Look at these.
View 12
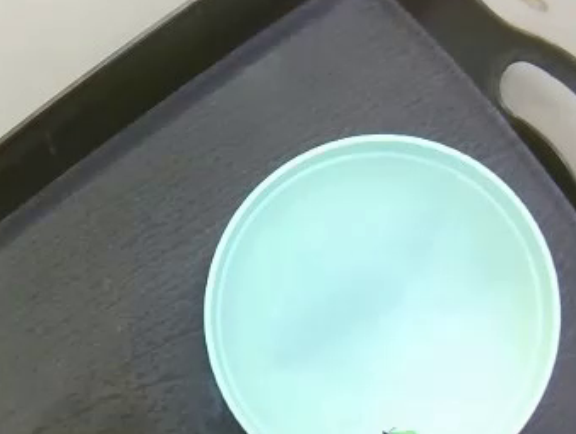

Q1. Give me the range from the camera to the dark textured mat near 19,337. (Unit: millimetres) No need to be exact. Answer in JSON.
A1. {"answer_mm": 240}

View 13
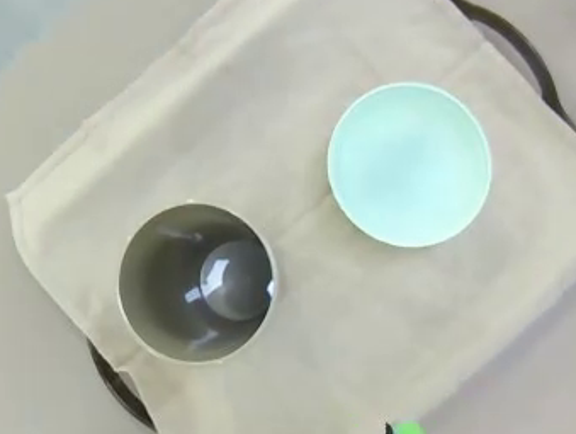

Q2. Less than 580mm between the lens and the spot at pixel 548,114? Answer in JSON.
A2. {"answer": true}

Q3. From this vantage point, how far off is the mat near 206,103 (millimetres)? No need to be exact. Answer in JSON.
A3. {"answer_mm": 476}

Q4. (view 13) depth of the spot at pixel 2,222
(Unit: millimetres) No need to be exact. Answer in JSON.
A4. {"answer_mm": 491}

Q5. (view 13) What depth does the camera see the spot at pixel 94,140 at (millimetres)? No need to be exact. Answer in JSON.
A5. {"answer_mm": 492}

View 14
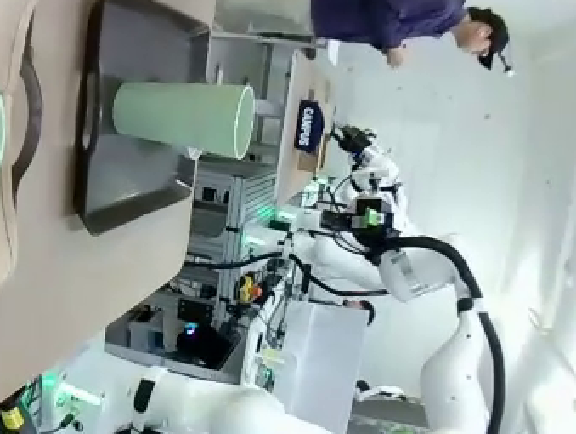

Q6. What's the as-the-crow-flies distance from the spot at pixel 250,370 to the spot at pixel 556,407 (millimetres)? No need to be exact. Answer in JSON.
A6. {"answer_mm": 2398}

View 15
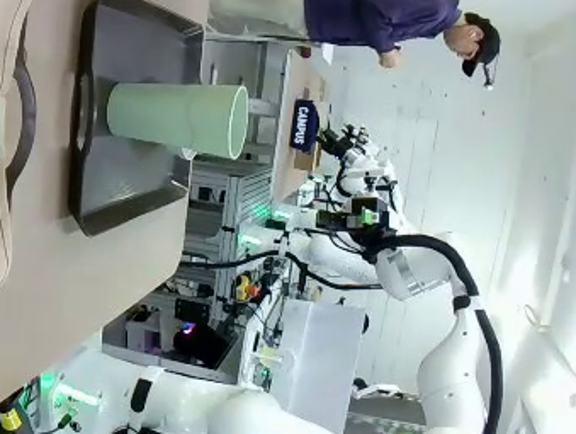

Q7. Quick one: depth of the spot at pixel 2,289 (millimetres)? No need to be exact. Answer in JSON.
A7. {"answer_mm": 557}

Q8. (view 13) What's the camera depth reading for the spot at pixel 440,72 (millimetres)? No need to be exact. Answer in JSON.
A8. {"answer_mm": 474}

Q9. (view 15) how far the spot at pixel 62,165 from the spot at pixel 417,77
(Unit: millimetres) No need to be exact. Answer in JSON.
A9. {"answer_mm": 4891}

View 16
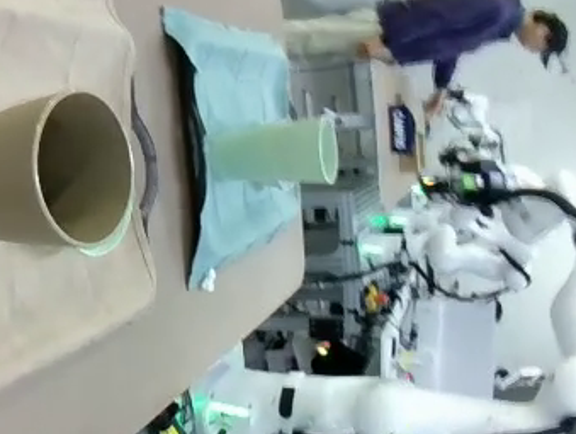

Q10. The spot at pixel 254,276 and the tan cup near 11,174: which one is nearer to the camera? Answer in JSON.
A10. {"answer": "tan cup near 11,174"}

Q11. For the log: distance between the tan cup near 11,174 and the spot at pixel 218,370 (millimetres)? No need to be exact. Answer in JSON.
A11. {"answer_mm": 920}

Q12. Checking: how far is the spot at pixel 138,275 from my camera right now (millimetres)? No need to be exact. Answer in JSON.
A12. {"answer_mm": 621}

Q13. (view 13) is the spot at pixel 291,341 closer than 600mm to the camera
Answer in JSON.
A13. {"answer": true}

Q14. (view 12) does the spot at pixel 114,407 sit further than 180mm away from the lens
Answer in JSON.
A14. {"answer": true}

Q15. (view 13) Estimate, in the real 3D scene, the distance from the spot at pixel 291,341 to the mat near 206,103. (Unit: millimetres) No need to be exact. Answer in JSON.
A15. {"answer_mm": 195}

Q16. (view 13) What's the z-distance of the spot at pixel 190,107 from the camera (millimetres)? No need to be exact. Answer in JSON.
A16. {"answer_mm": 475}

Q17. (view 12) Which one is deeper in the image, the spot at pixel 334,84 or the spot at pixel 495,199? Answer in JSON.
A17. {"answer": "spot at pixel 334,84"}

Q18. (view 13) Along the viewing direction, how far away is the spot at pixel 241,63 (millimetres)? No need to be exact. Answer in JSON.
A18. {"answer_mm": 476}

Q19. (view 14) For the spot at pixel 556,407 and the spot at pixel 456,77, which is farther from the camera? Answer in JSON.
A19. {"answer": "spot at pixel 456,77"}

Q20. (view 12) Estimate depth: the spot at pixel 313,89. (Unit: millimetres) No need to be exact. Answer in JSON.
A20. {"answer_mm": 265}

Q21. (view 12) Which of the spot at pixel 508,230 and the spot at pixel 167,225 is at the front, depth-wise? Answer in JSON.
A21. {"answer": "spot at pixel 508,230"}

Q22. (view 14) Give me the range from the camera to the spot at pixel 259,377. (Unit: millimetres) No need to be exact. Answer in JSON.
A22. {"answer_mm": 2716}

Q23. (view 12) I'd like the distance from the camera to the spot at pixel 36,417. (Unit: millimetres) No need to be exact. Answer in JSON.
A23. {"answer_mm": 232}

